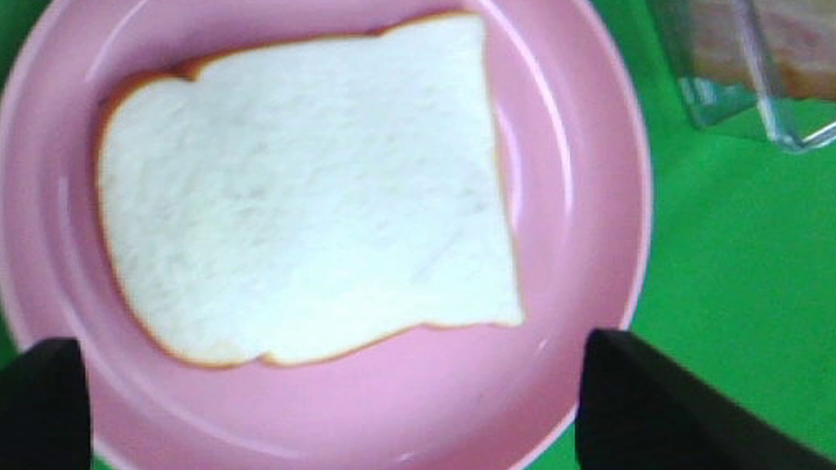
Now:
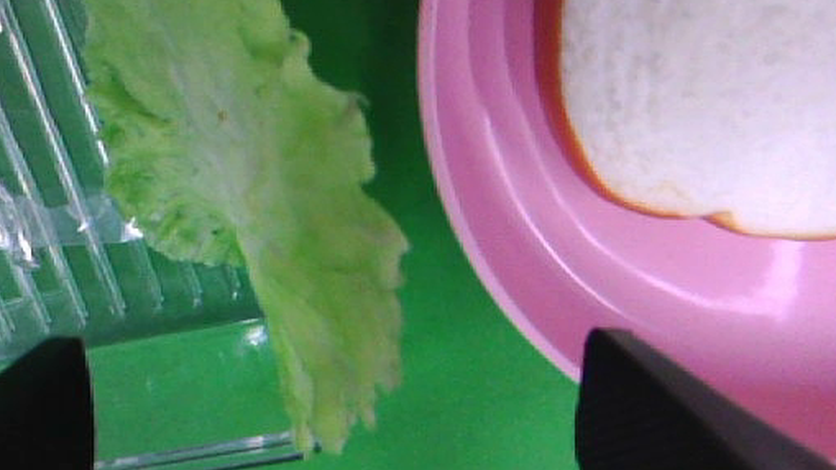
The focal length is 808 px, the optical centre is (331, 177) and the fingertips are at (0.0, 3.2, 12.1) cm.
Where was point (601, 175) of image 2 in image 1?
[171, 347]
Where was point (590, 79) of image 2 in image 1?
[141, 279]
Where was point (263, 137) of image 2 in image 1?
out of view
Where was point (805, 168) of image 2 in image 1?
[306, 310]
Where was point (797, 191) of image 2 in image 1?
[308, 327]
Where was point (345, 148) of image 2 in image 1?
out of view
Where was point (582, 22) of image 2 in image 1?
[123, 241]
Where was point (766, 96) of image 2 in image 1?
[262, 267]
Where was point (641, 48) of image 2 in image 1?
[169, 251]
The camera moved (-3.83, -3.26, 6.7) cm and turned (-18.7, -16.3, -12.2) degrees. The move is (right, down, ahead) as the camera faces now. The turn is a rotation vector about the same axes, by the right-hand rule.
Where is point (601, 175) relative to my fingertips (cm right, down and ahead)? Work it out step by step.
Match in image 1: (171, 347)
Lens distortion: small
Without the rotation = (171, 347) rotated by (18.7, 16.3, 12.2) degrees = (400, 68)
Shift in x = 400 - 601 = -201 px
Pixels from centre = 400 - 331 = 69 px
Depth = (focal length · move right - pixels from centre · move ahead) / shift = (808 · (-3.83) - 69 · 6.7) / (-201) = (-3094.64 - 462.3) / (-201) = -3556.94 / (-201) = 17.7 cm
Right of the camera = (x - centre x) · depth / focal length = (601 - 331) · 17.7 / 808 = 5.9 cm
Down from the camera = (y - centre y) · depth / focal length = (175 - 177) · 17.7 / 808 = 0.0 cm
From the fingertips = (right, down, depth) - fingertips = (5.9, 0.0, 17.7) - (0.0, 3.2, 12.1) = (5.9, -3.2, 5.6) cm
Between the fingers? no
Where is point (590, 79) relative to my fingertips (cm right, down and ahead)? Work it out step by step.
Match in image 1: (141, 279)
Lens distortion: small
Without the rotation = (141, 279) rotated by (18.7, 16.3, 12.2) degrees = (385, -4)
Shift in x = 385 - 590 = -205 px
Pixels from centre = 385 - 331 = 54 px
Depth = (focal length · move right - pixels from centre · move ahead) / shift = (808 · (-3.83) - 54 · 6.7) / (-205) = (-3094.64 - 361.8) / (-205) = -3456.44 / (-205) = 16.9 cm
Right of the camera = (x - centre x) · depth / focal length = (590 - 331) · 16.9 / 808 = 5.4 cm
Down from the camera = (y - centre y) · depth / focal length = (79 - 177) · 16.9 / 808 = -2.0 cm
From the fingertips = (right, down, depth) - fingertips = (5.4, -2.0, 16.9) - (0.0, 3.2, 12.1) = (5.4, -5.2, 4.8) cm
Between the fingers? no
